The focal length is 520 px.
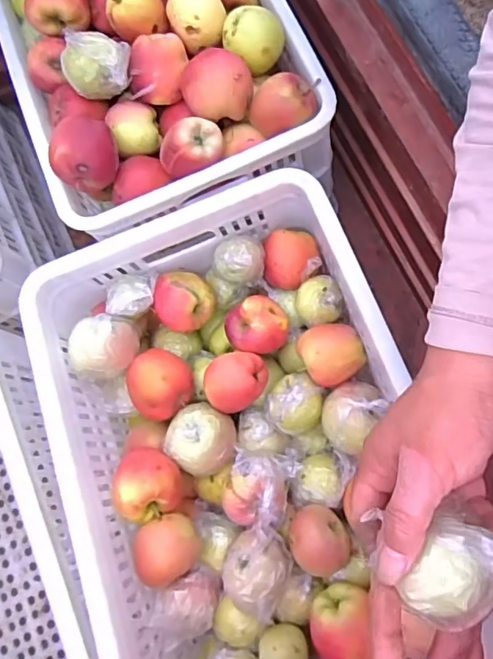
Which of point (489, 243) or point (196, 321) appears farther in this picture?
point (196, 321)

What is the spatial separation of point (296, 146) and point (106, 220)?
0.781ft

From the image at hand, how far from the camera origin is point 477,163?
0.974 feet

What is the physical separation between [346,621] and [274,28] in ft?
2.16

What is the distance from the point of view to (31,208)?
0.86 m

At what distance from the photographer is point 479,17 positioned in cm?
140.6

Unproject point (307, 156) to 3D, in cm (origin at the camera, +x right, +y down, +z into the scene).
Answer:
(8.1, -22.7, 66.6)

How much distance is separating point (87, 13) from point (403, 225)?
0.51m

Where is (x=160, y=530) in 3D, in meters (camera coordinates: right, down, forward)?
(-0.087, 0.205, 0.561)

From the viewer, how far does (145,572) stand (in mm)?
562

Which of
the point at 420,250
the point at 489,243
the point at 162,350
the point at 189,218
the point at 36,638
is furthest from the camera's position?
the point at 36,638

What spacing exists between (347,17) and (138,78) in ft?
0.87

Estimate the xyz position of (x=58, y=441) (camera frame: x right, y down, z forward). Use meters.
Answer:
(-0.190, 0.112, 0.558)

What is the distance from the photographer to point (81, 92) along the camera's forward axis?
61.4 centimetres

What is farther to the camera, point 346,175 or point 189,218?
point 346,175

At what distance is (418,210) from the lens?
0.67 m

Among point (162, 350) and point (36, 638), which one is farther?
point (36, 638)

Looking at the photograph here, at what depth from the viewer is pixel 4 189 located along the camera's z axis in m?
0.80

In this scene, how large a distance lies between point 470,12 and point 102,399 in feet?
4.93

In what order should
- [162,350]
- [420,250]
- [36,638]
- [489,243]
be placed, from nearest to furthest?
[489,243] < [162,350] < [420,250] < [36,638]

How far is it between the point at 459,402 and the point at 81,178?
48.9 centimetres

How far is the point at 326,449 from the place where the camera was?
0.63 meters

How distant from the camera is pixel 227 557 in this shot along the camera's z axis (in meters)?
0.57
